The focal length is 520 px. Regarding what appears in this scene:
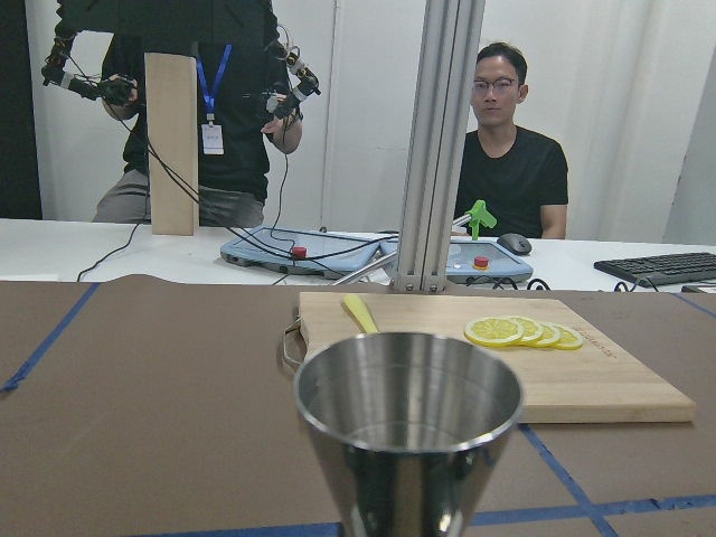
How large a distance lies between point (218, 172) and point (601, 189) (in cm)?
185.4

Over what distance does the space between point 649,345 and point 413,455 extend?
0.594 m

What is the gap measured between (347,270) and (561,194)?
1.077 metres

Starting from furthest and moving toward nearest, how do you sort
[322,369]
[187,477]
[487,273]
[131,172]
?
[131,172]
[487,273]
[187,477]
[322,369]

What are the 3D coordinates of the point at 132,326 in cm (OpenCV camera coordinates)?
(-23.0, 5.6, 52.9)

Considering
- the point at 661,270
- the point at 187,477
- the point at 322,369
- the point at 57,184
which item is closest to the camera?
the point at 322,369

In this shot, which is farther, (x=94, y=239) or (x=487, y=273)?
(x=94, y=239)

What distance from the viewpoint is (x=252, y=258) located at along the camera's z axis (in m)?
1.020

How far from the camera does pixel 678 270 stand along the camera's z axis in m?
1.208

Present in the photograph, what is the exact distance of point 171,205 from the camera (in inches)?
46.66

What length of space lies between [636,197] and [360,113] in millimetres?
1310

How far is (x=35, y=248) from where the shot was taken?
1038mm

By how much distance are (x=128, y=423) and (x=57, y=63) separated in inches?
46.13

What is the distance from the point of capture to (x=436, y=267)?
665 mm

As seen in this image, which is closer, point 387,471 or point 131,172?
point 387,471

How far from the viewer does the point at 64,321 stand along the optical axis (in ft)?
1.721

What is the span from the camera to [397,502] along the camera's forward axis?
0.341ft

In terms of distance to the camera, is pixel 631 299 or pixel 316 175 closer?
pixel 631 299

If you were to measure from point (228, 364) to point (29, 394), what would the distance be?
0.155 meters

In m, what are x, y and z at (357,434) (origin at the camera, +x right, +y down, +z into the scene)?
(0.000, 0.042, 0.135)

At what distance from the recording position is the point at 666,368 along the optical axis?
1.766ft

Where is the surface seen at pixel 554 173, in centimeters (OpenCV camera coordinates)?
(65.6, -32.7, 174.4)

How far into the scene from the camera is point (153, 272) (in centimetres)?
97.2
